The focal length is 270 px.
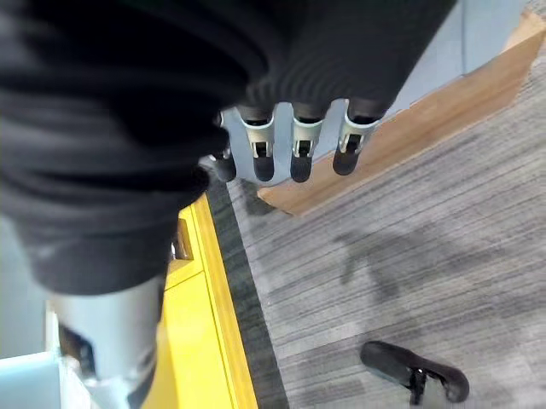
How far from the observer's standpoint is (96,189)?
1.99 inches

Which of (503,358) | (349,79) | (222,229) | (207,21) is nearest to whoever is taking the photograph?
(207,21)

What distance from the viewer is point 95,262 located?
5.6 cm

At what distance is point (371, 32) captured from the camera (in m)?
0.064

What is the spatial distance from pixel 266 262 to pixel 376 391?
1.188 ft

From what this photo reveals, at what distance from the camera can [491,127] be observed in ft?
1.703

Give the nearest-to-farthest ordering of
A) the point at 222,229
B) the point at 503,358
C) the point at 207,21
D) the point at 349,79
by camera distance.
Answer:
the point at 207,21 < the point at 349,79 < the point at 503,358 < the point at 222,229

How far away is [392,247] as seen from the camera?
1.879ft

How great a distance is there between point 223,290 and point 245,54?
1.688ft

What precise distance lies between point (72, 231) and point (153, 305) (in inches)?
1.11

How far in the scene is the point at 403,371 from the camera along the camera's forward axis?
1.676 feet

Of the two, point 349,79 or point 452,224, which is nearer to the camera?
point 349,79

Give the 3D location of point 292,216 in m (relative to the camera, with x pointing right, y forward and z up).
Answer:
(0.087, 0.707, 0.007)

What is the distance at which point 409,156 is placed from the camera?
572mm

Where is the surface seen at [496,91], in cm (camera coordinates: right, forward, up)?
(39.8, 44.7, 21.3)

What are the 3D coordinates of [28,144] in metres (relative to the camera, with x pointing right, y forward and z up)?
(-0.038, 0.045, 0.012)

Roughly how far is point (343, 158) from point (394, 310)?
500mm

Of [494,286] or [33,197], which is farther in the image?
[494,286]

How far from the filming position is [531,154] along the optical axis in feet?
1.586

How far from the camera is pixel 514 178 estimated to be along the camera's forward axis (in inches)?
19.29

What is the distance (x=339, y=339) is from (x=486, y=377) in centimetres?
25.3

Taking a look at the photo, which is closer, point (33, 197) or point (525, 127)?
point (33, 197)

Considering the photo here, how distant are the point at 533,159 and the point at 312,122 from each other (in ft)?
1.919
